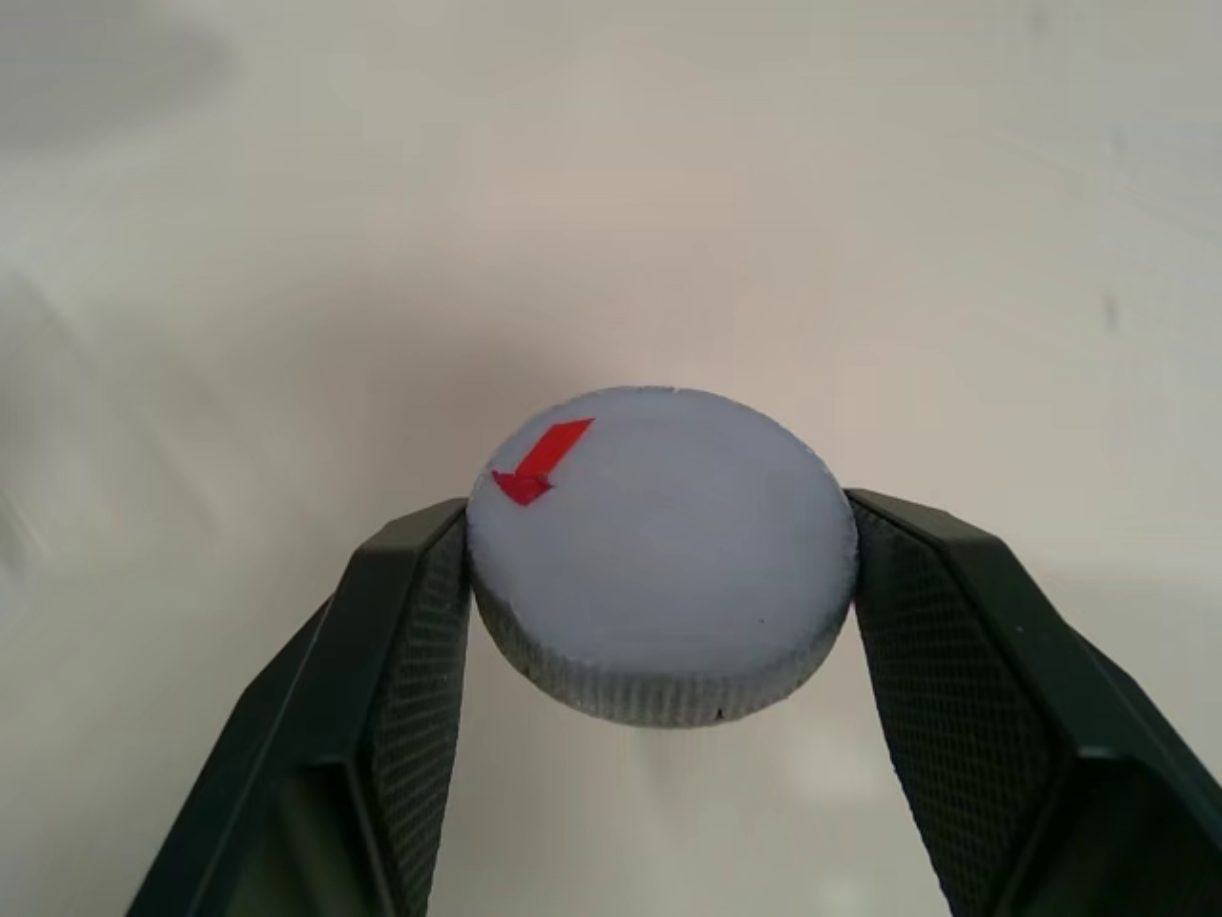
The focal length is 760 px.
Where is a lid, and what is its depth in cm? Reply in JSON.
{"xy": [665, 549], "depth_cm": 8.6}
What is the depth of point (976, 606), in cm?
6.7
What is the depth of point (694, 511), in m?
0.09
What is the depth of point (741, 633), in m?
0.08
